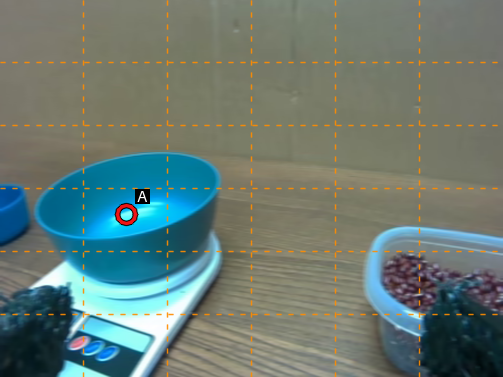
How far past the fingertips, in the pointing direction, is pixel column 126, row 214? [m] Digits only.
0.289

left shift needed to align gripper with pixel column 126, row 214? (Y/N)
Y

